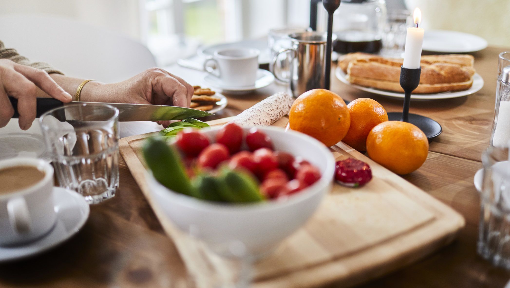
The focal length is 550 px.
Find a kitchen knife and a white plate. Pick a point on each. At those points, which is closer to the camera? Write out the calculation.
Kitchen knife: pixel (123, 111), depth ≈ 78.1 cm
White plate: pixel (419, 96), depth ≈ 93.4 cm
Comparison: 78.1 < 93.4
Answer: kitchen knife
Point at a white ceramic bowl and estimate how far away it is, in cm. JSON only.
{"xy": [253, 216], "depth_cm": 49.5}
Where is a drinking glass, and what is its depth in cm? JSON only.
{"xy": [84, 147], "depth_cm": 66.9}
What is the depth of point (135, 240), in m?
0.61
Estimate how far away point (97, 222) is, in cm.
63.6
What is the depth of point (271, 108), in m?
0.85
